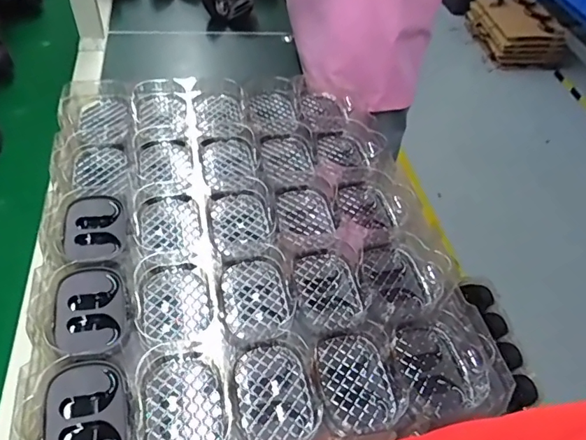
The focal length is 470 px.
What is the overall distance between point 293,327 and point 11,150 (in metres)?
0.509

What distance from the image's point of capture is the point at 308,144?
1.973 ft

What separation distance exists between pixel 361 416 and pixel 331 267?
0.154m

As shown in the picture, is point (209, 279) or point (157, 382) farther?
point (209, 279)

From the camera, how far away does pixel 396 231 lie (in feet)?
1.709

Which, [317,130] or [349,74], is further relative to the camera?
[349,74]

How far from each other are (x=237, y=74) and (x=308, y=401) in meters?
0.611

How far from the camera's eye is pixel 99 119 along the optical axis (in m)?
0.602

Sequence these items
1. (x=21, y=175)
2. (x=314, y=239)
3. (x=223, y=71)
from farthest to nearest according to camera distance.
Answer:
1. (x=223, y=71)
2. (x=21, y=175)
3. (x=314, y=239)

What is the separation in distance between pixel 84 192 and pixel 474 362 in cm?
42.7

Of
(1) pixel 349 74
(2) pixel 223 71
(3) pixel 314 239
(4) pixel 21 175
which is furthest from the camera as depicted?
(2) pixel 223 71

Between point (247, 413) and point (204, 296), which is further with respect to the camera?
point (204, 296)

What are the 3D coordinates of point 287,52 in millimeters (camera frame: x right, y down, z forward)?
(-10, -300, 880)

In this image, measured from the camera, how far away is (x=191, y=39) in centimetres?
88.1

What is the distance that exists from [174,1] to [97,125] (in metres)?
0.525

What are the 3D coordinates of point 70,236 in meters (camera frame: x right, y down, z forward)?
(-0.218, 0.017, 0.457)

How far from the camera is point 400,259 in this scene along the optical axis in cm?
49.4

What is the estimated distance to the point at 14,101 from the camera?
73.5 cm

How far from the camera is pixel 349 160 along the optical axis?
0.604 m

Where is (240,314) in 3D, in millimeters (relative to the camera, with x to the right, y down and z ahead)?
(-49, 89, 434)

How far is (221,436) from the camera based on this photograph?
35.3 cm

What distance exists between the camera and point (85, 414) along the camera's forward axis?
0.341 metres

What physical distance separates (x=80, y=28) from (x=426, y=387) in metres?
0.796
